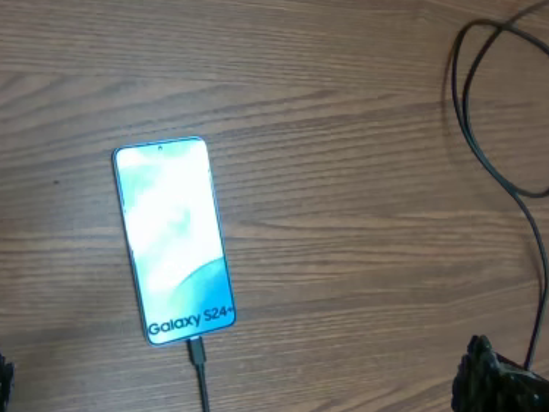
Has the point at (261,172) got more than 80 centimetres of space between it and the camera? no
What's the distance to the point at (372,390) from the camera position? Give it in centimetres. 45.2 centimetres
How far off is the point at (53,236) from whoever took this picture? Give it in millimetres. 346 millimetres
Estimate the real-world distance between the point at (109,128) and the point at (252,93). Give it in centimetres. 12.9 centimetres
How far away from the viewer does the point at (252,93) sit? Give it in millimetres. 421 millimetres
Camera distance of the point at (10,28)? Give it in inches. 13.5 inches
